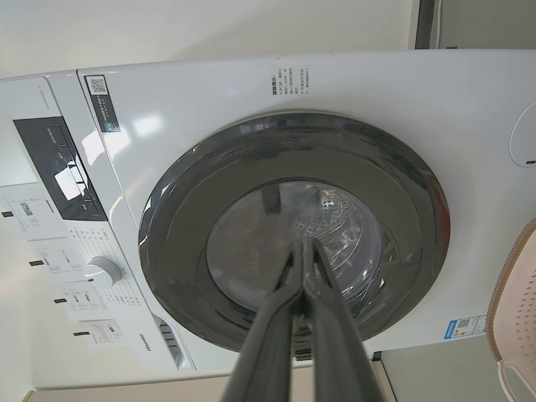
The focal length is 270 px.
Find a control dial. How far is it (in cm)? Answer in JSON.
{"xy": [103, 271], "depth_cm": 41.2}
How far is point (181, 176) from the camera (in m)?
0.310
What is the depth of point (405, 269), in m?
0.415
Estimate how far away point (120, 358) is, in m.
1.082
